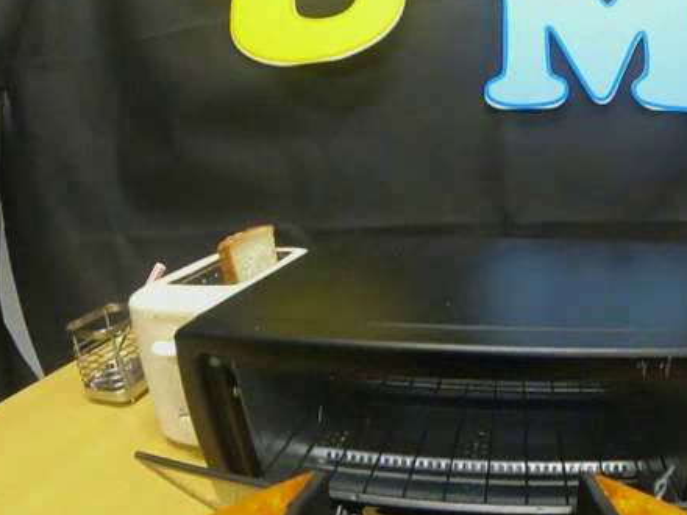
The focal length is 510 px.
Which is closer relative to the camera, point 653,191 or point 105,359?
point 105,359

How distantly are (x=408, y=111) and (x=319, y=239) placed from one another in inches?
9.31

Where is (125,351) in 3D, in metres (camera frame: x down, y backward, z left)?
(0.110, -0.516, 0.243)

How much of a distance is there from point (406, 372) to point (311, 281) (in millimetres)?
110

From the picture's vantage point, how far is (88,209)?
803 mm

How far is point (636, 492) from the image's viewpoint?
10.6cm

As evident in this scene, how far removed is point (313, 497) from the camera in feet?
0.42

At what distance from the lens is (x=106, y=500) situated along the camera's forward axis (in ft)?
1.08

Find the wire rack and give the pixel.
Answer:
(470, 440)

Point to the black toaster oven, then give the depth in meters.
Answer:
(533, 308), 0.214 meters

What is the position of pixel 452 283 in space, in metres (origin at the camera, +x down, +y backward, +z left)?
(0.015, -0.264, -0.057)

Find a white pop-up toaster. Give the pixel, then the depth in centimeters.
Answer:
(158, 347), 36.4 centimeters

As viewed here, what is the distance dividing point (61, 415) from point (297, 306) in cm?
40.6

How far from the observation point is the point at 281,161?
72.3cm

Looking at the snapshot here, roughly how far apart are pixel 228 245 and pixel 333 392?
164mm

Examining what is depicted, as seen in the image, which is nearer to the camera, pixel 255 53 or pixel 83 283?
pixel 255 53

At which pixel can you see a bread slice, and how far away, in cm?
(247, 255), 45.2 cm

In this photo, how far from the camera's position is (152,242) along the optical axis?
0.80m

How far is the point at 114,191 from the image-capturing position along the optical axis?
2.627ft

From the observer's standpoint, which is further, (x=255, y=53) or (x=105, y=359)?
(x=255, y=53)

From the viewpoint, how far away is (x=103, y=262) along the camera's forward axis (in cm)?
81.7
